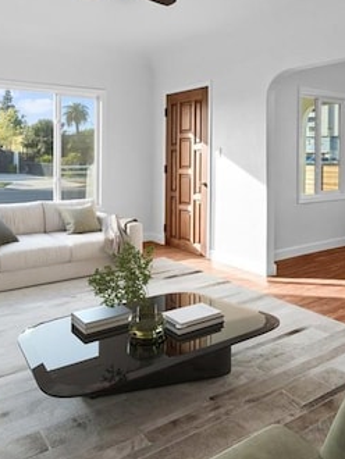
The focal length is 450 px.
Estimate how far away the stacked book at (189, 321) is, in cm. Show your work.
Edges: (164, 326), (220, 310)
True size ≈ 32.4 cm
Size in pixels = √((220 − 164)² + (326 − 310)²) = 58 px
Distance from the camera = focal length × true size / size in pixels = 450 × 32.4 / 58 = 251.4 cm
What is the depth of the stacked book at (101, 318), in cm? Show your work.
Edges: (73, 325), (130, 310)
True size ≈ 33.2 cm
Size in pixels = √((130 − 73)² + (325 − 310)²) = 59 px
Distance from the camera = focal length × true size / size in pixels = 450 × 33.2 / 59 = 253.2 cm
